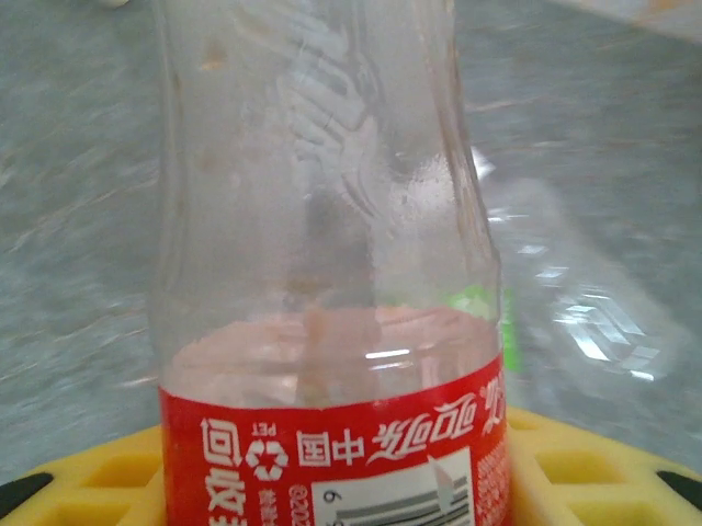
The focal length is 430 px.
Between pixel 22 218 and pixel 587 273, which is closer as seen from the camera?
pixel 22 218

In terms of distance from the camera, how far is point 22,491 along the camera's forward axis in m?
0.061

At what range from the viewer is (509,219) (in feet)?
0.980

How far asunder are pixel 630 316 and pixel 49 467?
356mm

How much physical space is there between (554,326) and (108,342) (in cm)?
26.7

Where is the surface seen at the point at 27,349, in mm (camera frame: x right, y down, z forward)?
(-141, 38, 190)

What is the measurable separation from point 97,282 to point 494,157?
263 millimetres

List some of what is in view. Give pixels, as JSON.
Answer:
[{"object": "clear Coca-Cola bottle", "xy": [329, 274]}]

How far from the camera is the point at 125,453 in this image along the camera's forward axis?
0.235 ft

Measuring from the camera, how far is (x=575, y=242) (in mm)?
314

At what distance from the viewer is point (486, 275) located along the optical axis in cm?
28.3

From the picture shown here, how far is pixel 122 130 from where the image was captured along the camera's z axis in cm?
22.7

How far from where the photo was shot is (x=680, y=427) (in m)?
0.304

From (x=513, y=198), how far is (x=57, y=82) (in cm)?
28.5

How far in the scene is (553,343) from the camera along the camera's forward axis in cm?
28.5

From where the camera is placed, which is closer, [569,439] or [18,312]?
[569,439]

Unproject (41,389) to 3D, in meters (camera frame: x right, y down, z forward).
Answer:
(-0.134, 0.055, 0.188)

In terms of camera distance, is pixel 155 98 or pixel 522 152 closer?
pixel 155 98
